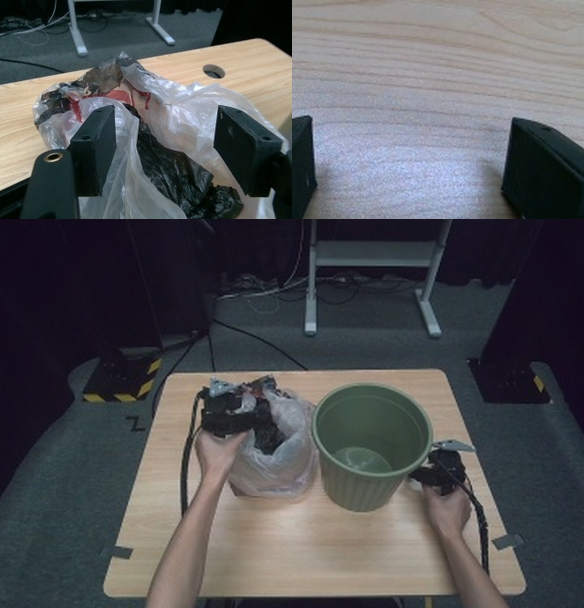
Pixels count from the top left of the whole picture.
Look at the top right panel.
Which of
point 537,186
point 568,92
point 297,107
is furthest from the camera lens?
point 568,92

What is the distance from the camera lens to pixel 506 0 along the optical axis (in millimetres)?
162

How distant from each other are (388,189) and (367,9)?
0.084 metres

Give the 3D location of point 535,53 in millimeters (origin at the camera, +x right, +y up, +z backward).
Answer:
(40, 24, -147)

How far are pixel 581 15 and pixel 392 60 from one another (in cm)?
9.1

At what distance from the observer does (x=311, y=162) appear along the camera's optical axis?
8.7 cm

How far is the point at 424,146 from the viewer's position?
0.380ft

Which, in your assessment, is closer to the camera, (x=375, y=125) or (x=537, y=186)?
(x=537, y=186)

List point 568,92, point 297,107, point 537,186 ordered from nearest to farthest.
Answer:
point 537,186, point 297,107, point 568,92

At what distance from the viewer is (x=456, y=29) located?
5.81 inches

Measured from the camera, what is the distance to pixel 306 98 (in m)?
0.118

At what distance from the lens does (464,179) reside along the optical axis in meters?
0.112

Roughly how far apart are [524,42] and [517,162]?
0.245ft

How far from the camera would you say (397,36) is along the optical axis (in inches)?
5.53

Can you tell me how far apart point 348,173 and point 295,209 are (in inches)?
1.36

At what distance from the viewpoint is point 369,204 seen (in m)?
0.102

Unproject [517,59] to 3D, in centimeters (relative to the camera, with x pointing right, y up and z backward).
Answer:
(3.2, 2.1, -14.3)

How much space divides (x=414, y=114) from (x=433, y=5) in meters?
0.060

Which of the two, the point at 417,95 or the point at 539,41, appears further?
the point at 539,41

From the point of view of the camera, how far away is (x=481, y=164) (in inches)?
4.56

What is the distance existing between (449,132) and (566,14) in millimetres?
86

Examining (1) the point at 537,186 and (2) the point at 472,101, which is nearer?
(1) the point at 537,186

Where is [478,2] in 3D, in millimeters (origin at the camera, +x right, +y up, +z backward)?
(18, 50, -158)
